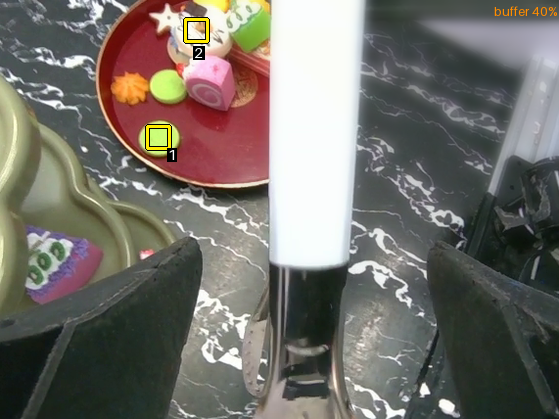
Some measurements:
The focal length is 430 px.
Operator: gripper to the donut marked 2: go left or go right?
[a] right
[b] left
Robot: [b]
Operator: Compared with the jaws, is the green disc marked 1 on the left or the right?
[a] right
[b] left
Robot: [b]
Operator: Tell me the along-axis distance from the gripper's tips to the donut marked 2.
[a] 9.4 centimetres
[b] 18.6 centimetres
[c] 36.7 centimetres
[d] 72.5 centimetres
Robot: [c]
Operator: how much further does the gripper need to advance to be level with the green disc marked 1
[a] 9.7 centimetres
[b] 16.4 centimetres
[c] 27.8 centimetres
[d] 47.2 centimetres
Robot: [c]
